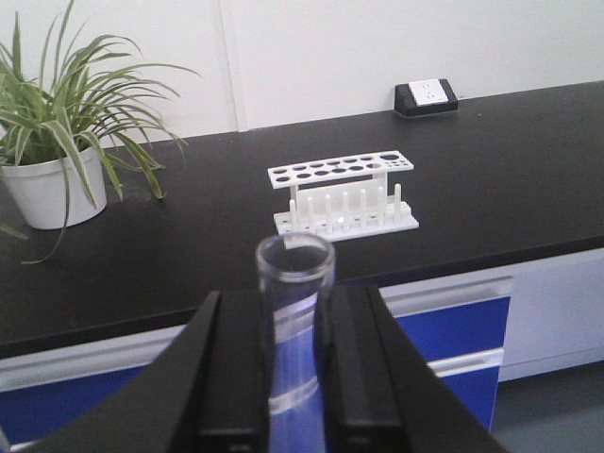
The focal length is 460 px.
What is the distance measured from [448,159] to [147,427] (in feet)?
3.166

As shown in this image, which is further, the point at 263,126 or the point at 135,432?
the point at 263,126

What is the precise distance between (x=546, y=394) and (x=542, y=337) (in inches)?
6.66

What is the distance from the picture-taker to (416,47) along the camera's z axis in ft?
4.111

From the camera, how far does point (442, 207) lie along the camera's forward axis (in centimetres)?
78.2

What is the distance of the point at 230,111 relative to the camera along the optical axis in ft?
4.061

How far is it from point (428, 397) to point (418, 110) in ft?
4.051

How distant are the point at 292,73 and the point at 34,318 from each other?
2.810 ft

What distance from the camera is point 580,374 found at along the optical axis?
138.2 centimetres

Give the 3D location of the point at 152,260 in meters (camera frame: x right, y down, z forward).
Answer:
(-0.211, 0.079, 0.708)

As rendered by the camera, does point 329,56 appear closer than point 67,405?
No

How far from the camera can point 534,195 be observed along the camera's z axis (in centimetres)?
78.8

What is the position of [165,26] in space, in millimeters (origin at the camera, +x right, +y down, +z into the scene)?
(-301, -432, 1119)

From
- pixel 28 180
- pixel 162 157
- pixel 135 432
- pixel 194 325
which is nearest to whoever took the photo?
pixel 135 432

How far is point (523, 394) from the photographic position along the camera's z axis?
1.339 meters

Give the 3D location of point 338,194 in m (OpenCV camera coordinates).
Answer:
(0.074, -0.020, 0.743)

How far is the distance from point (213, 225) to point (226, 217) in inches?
1.20

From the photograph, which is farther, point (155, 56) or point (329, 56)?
point (329, 56)

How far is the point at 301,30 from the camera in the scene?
1.180 meters

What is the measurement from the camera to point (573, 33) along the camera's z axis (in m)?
1.314

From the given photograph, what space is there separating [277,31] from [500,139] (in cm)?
58.9

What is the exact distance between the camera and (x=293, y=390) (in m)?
0.107

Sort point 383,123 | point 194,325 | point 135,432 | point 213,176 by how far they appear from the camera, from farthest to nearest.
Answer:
point 383,123 > point 213,176 > point 194,325 > point 135,432
